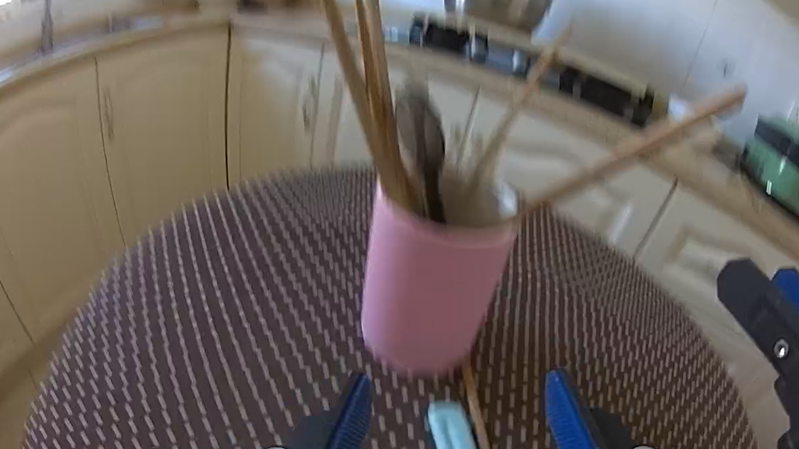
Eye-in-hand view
Prompt: In pixel coordinates with the origin at the top-left and y increasing downward, which has the larger y value: the pink cup at pixel column 433, row 279 or the green appliance at pixel column 787, row 159?
Response: the pink cup

Prompt: From the camera's spot, on which side of the green appliance at pixel column 787, row 159 should I tell someone to look for the pink cup at pixel column 433, row 279, left or right?
Response: left

Prompt: Would light from a torch held at the pink cup at pixel column 433, row 279 have to travel right or left across the picture to reach the green appliance at pixel column 787, row 159?
Response: right

Prompt: Would the green appliance at pixel column 787, row 159 need a longer hook than the pink cup at pixel column 433, row 279 to pull it in to the camera?
Response: yes

